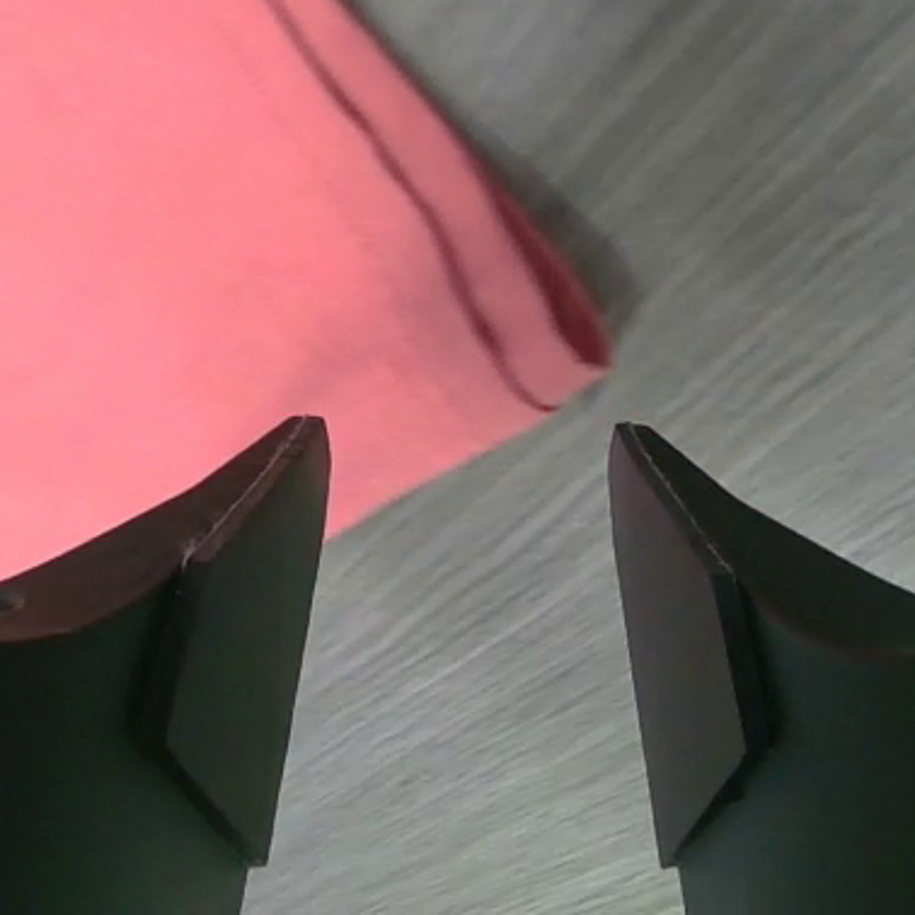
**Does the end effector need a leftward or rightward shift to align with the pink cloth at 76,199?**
left

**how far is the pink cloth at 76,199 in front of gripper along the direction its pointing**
0.091 m

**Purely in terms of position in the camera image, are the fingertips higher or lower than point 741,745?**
higher

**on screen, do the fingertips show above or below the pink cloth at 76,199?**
below

